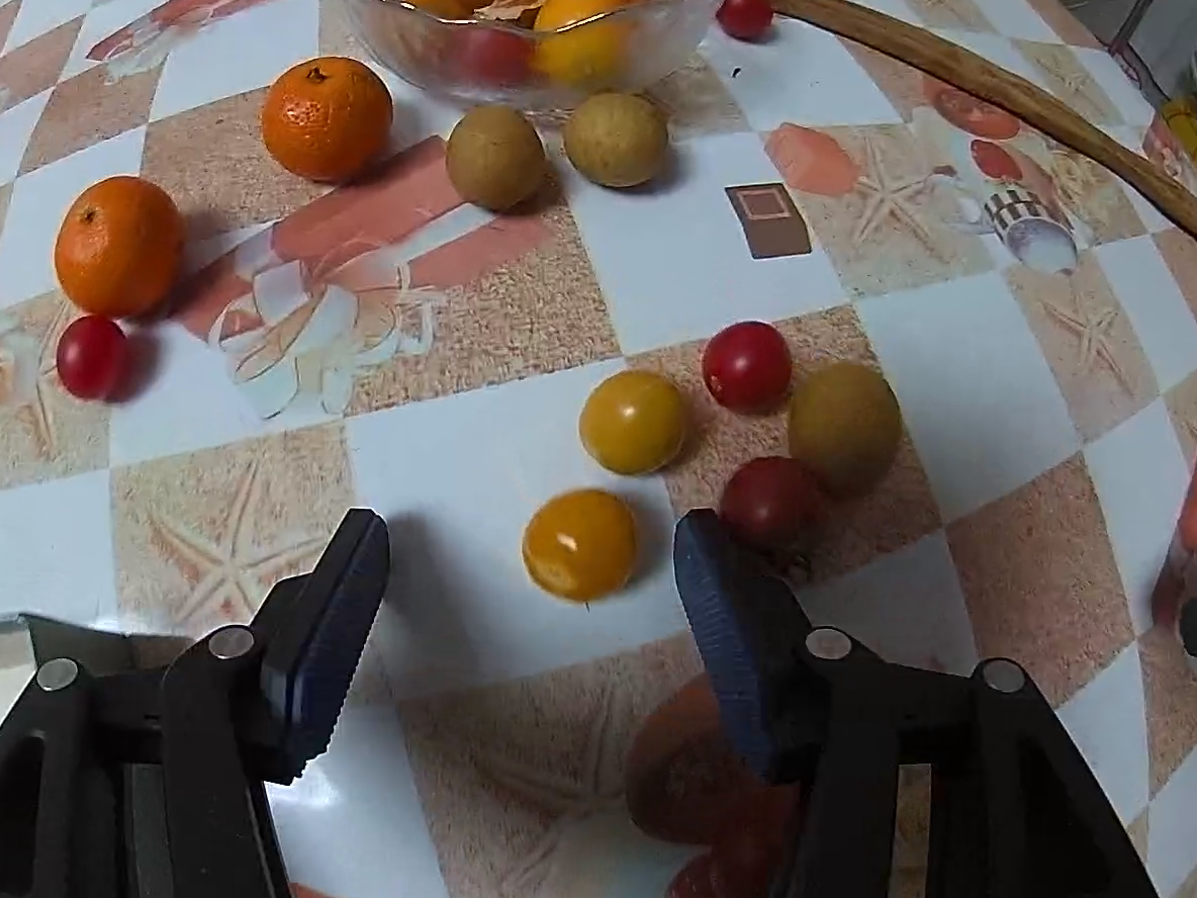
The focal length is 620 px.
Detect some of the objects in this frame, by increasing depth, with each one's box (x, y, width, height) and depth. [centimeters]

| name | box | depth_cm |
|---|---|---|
| yellow cherry tomato | [523, 488, 114, 114] | 10.8 |
| red cherry tomato | [719, 456, 104, 93] | 11.1 |
| brown round fruit | [788, 362, 115, 137] | 11.3 |
| yellow cherry tomato | [579, 369, 108, 106] | 12.0 |
| red cherry tomato | [702, 321, 91, 91] | 12.6 |
| red cherry tomato | [56, 316, 72, 84] | 12.8 |
| red cherry tomato | [456, 25, 78, 63] | 14.1 |
| brown round fruit | [446, 105, 102, 106] | 14.6 |
| brown round fruit | [562, 93, 106, 95] | 14.9 |

